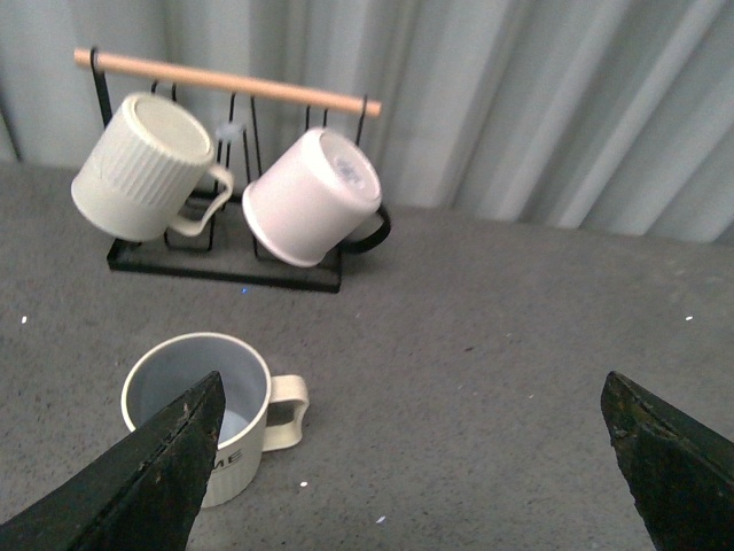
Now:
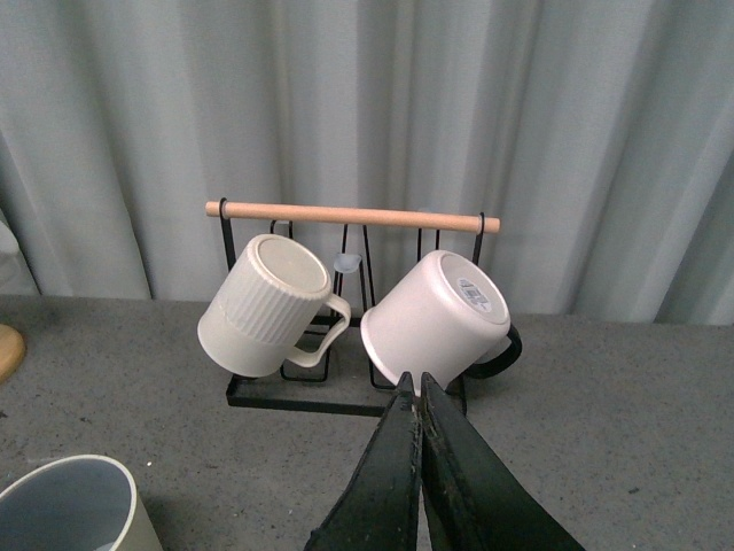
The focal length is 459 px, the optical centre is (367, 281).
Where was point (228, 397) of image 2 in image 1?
[109, 262]
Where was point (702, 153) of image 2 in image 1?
[572, 66]
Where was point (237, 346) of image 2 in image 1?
[115, 205]
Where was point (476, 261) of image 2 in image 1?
[357, 143]
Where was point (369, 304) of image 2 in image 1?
[254, 177]
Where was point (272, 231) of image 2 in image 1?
[153, 93]
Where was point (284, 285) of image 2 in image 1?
[163, 146]
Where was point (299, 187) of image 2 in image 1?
[187, 47]
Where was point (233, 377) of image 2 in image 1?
[114, 242]
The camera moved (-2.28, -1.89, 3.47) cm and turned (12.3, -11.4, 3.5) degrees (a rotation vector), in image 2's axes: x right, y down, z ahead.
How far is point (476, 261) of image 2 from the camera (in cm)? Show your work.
Same point in image 1: (357, 143)
Lens distortion: small
Without the rotation = (357, 143) rotated by (-12.3, 11.4, -3.5) degrees = (443, 243)
Parallax in x = 443 - 476 = -33 px
Pixels from centre = 443 - 367 = 76 px
Depth = (focal length × move right - pixels from centre × move ahead) / parallax = (459 × (-2.28) - 76 × 3.47) / (-33) = (-1046.52 - 263.72) / (-33) = -1310.24 / (-33) = 39.7 cm
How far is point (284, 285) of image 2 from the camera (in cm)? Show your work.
Same point in image 1: (163, 146)
Lens distortion: small
Without the rotation = (163, 146) rotated by (-12.3, 11.4, -3.5) degrees = (266, 262)
Parallax in y = 262 - 285 = -23 px
Pixels from centre = 262 - 281 = -19 px
Depth = (focal length × move down - pixels from centre × move ahead) / parallax = (459 × (-1.89) - (-19) × 3.47) / (-23) = (-867.51 - (-65.93)) / (-23) = -801.58 / (-23) = 34.9 cm
